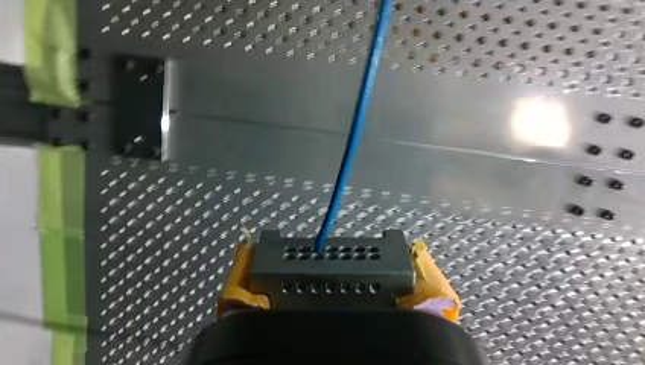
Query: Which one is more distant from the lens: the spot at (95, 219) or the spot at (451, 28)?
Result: the spot at (95, 219)
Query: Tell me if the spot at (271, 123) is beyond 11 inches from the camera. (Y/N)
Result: Y
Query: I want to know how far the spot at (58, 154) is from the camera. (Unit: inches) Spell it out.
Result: nineteen inches
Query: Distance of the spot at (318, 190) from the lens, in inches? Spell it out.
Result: eighteen inches
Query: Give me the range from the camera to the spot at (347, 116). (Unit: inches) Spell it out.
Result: seventeen inches
